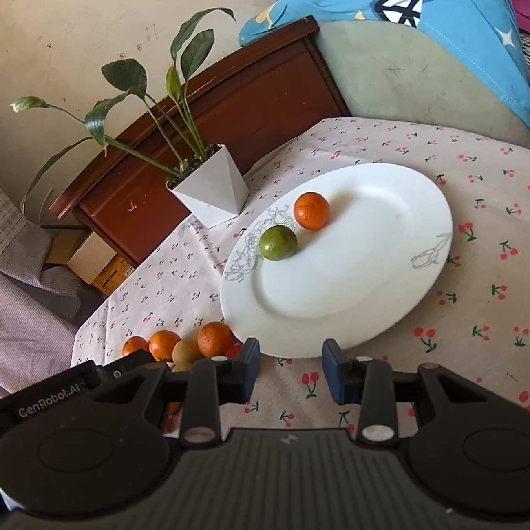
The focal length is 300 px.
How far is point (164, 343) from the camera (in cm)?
24.6
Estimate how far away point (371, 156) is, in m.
0.308
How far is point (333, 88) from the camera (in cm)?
43.9
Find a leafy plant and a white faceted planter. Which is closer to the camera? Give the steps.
Leafy plant: pixel (125, 74), depth: about 30.7 cm
White faceted planter: pixel (214, 192), depth: about 35.7 cm
Compare the depths: 30.7 < 35.7
Answer: leafy plant
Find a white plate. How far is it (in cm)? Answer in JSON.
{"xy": [356, 274], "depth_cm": 21.5}
